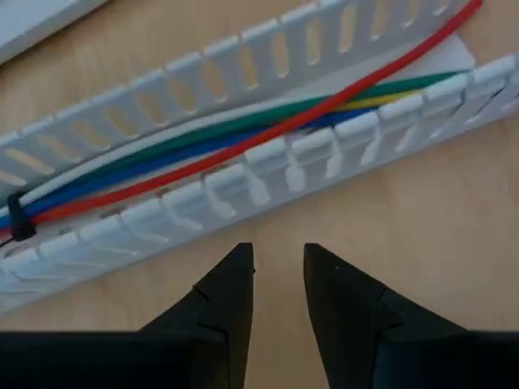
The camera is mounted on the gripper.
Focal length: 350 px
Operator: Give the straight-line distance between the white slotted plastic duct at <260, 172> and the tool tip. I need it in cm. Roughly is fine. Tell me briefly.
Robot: Approximately 3cm.
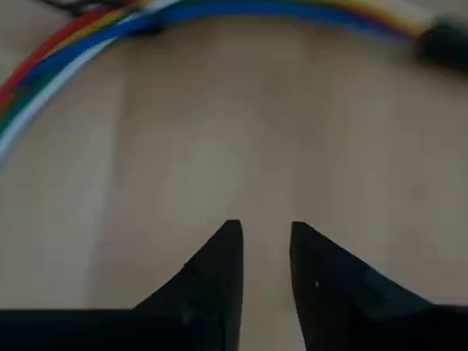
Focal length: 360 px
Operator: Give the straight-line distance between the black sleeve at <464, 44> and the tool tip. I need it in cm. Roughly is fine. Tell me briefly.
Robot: Approximately 15cm.
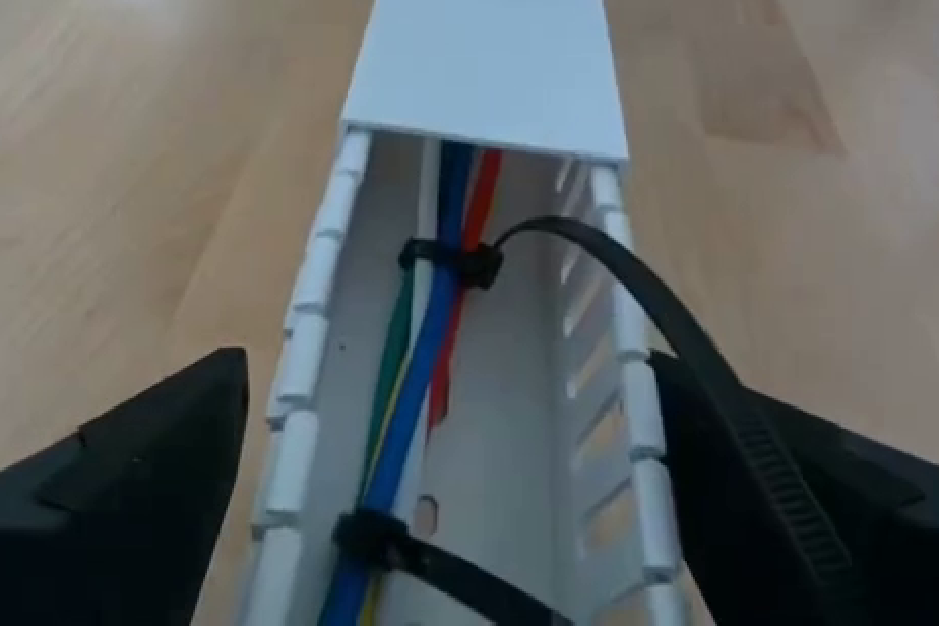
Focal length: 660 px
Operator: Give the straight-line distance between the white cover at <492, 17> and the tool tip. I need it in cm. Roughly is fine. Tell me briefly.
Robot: Approximately 8cm.
